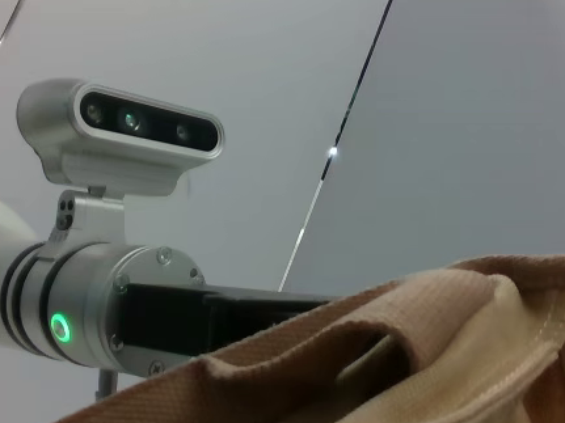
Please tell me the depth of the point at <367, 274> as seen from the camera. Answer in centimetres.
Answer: 84cm
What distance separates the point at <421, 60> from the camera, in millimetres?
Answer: 932mm
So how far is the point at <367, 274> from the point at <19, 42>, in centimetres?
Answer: 42cm
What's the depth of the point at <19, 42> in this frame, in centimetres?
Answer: 80cm
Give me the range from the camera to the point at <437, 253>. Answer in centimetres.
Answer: 78cm
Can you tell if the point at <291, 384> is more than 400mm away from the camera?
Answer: no
